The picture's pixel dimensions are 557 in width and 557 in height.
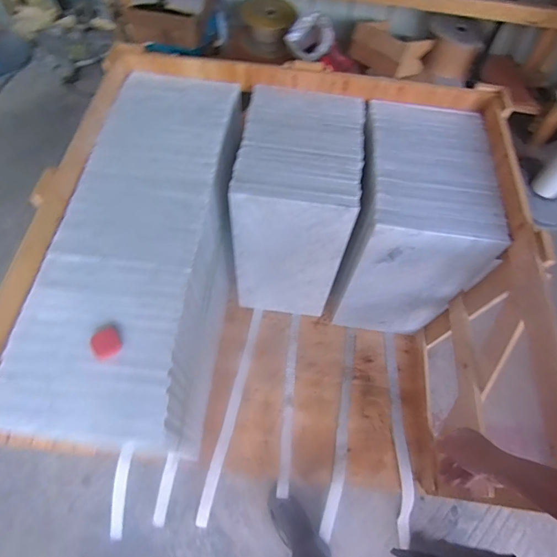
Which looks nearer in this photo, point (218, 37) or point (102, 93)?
point (102, 93)

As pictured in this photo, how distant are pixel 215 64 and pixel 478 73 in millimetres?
1880

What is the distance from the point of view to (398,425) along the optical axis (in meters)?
1.26

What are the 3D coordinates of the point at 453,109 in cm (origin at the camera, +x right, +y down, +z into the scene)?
(48.6, -47.0, 104.5)

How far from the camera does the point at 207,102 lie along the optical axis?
1.04m

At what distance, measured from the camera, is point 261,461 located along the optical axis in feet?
4.03

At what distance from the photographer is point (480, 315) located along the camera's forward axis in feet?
3.26

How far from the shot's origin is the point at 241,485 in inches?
48.34

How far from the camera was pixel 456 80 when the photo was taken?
2149 millimetres

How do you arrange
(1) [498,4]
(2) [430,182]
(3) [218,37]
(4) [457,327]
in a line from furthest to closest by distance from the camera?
(3) [218,37] → (1) [498,4] → (4) [457,327] → (2) [430,182]

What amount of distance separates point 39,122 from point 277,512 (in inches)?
91.32

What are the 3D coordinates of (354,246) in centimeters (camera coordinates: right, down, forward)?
(21.3, -8.9, 105.3)

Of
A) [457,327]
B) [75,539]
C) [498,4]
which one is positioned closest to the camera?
[457,327]

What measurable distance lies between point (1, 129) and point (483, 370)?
8.459 ft

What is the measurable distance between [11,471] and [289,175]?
1305mm

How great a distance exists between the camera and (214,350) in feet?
4.37

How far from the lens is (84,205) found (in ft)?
2.78

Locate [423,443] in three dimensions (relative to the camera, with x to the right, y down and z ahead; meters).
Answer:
(0.485, 0.554, 1.259)

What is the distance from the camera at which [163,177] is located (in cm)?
90.4

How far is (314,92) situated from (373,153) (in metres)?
0.26

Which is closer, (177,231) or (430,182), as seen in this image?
(177,231)

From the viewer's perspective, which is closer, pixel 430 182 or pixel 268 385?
pixel 430 182

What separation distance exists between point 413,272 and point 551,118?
1536 mm
